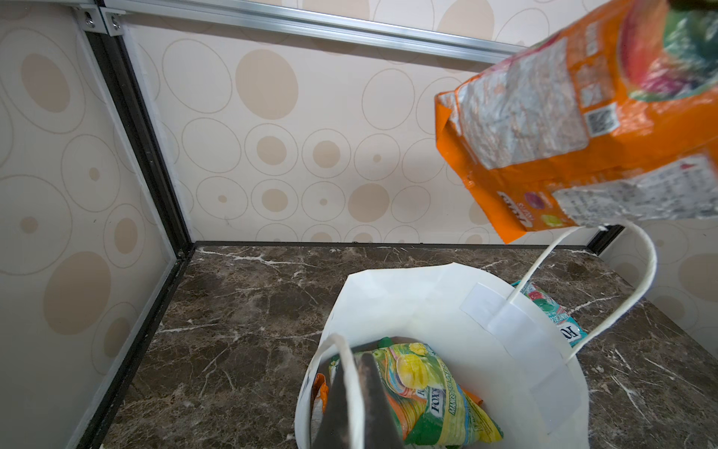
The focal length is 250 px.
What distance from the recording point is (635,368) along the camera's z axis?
48.7 cm

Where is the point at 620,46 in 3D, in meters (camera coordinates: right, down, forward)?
(0.104, -0.066, 0.098)

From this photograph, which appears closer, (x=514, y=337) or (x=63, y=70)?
(x=514, y=337)

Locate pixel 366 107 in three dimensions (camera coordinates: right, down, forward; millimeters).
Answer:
(20, -213, 487)

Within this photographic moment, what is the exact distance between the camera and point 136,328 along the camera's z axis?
0.46 m

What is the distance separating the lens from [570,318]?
20.57 inches

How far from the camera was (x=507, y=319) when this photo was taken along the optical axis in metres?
0.25

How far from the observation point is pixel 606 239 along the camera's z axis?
2.539 feet

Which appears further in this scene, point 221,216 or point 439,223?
point 439,223

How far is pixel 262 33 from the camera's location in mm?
395

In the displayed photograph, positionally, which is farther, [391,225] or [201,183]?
[391,225]

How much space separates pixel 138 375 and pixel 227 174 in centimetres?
34.8

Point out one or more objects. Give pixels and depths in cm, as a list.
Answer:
- green-yellow packet (431, 397): 22.7 cm

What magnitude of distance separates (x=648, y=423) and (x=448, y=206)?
0.49 metres

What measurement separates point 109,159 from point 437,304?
0.53 m

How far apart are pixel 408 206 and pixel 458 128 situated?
48.9cm

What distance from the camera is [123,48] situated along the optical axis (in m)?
0.37

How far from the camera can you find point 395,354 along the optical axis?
276 millimetres
